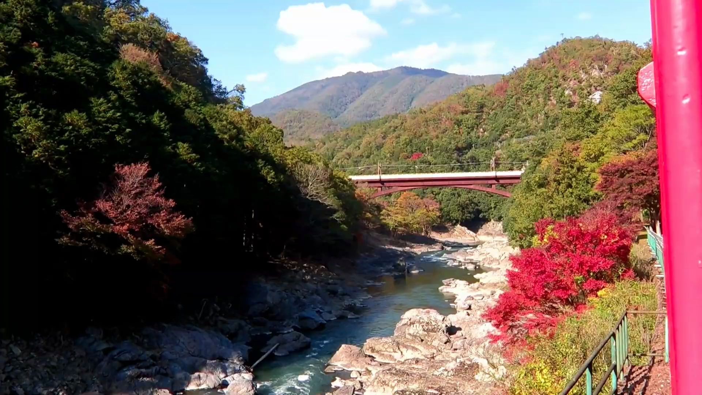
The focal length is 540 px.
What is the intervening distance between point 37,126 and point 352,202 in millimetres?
22339

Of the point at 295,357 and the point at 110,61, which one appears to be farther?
the point at 110,61

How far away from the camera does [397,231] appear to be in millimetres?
49094

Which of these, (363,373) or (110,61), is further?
(110,61)

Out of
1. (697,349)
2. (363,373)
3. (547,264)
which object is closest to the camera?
(697,349)

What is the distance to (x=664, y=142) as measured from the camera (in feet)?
3.81

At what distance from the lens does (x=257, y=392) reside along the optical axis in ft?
43.4

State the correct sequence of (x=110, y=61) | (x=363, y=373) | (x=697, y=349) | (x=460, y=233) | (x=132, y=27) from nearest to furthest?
(x=697, y=349) → (x=363, y=373) → (x=110, y=61) → (x=132, y=27) → (x=460, y=233)

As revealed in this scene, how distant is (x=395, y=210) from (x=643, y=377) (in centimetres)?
4290

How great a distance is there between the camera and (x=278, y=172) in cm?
2625

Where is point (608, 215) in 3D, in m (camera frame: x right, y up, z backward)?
(6.80, -0.47, -14.20)

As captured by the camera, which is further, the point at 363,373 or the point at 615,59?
the point at 615,59

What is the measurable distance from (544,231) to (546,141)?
3768 cm

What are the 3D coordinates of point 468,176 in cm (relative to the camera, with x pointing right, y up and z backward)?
(966, 173, -4425)

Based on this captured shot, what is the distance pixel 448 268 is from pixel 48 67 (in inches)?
1017

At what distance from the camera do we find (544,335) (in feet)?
31.6

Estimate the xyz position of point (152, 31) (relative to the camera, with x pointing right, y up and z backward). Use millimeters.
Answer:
(-12372, 10323, -33531)

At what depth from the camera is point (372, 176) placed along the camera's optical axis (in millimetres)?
49094

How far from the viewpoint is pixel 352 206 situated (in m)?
34.2

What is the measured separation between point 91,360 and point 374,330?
9.43 metres

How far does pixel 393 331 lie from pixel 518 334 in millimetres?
7629

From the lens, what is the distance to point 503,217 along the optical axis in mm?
49531

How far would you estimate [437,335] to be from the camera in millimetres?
16203
